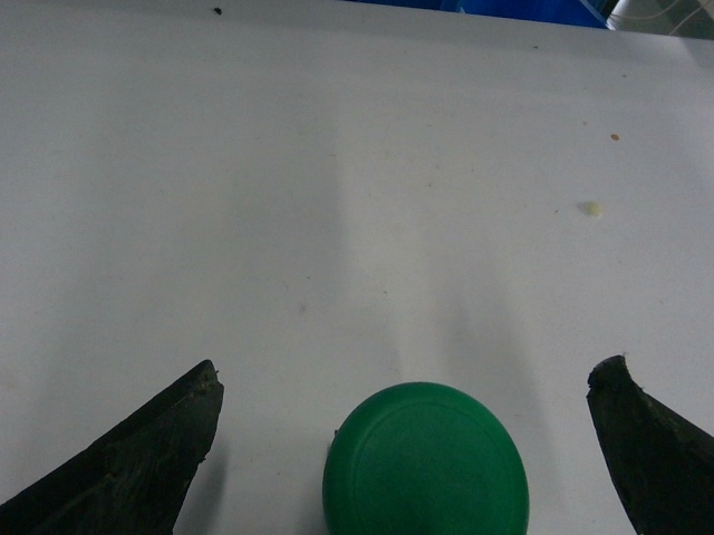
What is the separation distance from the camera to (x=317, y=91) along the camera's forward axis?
229 millimetres

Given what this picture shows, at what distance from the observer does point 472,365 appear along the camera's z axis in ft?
0.555

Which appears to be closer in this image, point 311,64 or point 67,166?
point 67,166

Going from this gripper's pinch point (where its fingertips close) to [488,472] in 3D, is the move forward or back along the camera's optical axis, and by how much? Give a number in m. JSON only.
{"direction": "back", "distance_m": 0.020}

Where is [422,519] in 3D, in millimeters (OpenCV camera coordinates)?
(10, 42, 76)

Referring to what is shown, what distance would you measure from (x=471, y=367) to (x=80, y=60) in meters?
0.235

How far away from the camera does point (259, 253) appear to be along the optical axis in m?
0.180

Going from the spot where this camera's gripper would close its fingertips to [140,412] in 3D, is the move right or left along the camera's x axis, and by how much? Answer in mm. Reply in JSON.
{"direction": "left", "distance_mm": 50}

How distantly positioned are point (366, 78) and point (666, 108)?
7.31 inches

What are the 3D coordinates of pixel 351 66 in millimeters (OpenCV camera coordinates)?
(-6, -115, 243)

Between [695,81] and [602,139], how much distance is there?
4.21 inches

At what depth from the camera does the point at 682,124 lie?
26.4cm

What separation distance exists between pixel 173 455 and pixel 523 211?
0.182m

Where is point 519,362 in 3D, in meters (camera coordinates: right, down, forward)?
(0.061, 0.034, 0.173)

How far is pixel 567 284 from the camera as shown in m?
0.194

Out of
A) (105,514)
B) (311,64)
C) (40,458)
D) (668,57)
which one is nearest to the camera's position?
(105,514)

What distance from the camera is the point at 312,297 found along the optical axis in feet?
0.569

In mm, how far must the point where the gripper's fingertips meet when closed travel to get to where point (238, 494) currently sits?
76

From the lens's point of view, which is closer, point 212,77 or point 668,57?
point 212,77

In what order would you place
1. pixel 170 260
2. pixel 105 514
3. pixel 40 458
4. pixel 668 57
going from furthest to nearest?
pixel 668 57, pixel 170 260, pixel 40 458, pixel 105 514

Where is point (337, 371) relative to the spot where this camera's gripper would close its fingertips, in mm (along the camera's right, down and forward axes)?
(-18, 12, 60)

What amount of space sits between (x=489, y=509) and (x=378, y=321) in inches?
3.90

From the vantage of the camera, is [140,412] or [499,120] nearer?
[140,412]

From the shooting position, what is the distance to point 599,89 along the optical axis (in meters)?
0.268

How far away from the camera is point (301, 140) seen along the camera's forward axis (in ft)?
0.694

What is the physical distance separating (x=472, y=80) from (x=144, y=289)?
20.5cm

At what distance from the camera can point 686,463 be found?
0.073 m
